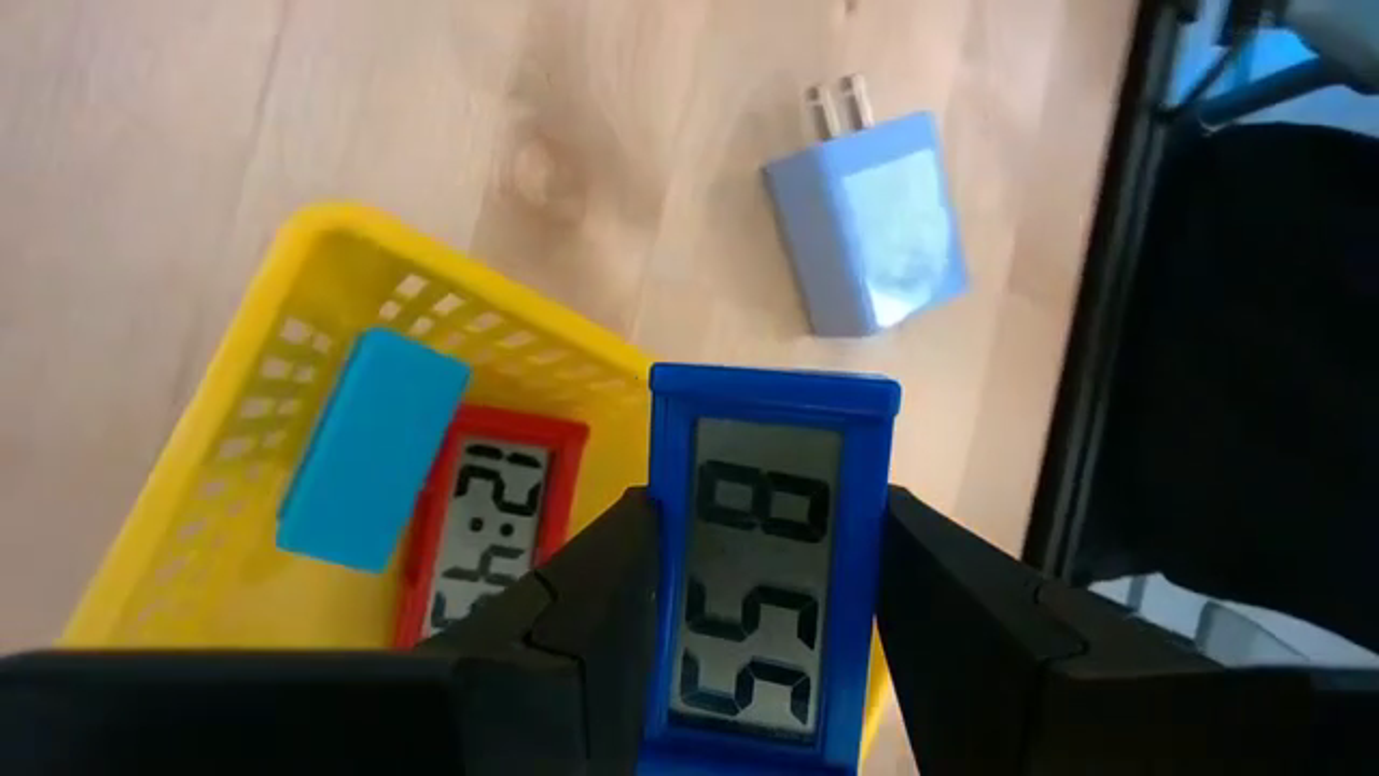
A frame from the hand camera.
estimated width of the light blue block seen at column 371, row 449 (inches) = 0.7
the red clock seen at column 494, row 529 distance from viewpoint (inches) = 6.3
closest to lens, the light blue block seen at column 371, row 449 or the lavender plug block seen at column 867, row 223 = light blue block
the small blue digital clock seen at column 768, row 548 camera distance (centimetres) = 9.3
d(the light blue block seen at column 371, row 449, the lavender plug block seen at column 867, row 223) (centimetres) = 14.8
